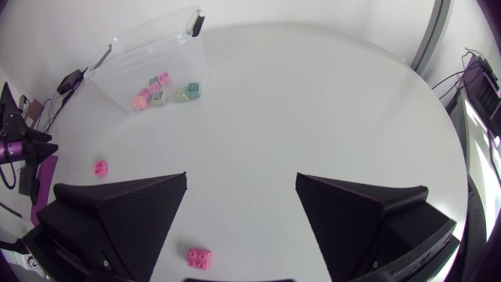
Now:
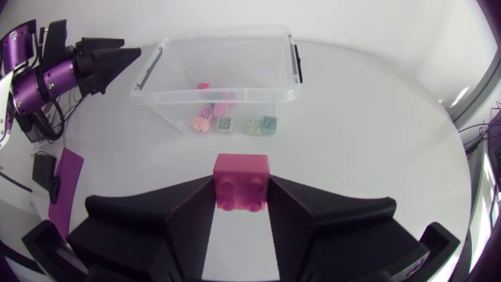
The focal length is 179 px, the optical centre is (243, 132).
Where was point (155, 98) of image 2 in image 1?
[98, 72]
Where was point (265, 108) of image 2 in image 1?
[173, 63]
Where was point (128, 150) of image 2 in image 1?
[89, 138]
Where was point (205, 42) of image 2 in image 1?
[142, 35]
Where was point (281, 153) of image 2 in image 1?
[205, 111]
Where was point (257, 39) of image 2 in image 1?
[178, 23]
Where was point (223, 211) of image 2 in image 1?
[153, 170]
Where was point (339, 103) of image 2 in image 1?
[266, 65]
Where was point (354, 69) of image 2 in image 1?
[286, 39]
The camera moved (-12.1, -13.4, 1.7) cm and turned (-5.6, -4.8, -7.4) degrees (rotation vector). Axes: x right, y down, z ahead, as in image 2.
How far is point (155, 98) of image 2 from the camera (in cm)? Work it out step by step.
Same point in image 1: (98, 72)
Lens distortion: too large to triangulate
Estimated depth ≈ 25.9 cm
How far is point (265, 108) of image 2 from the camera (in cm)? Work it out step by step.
Same point in image 1: (173, 63)
Lens distortion: too large to triangulate
Estimated depth ≈ 27.5 cm
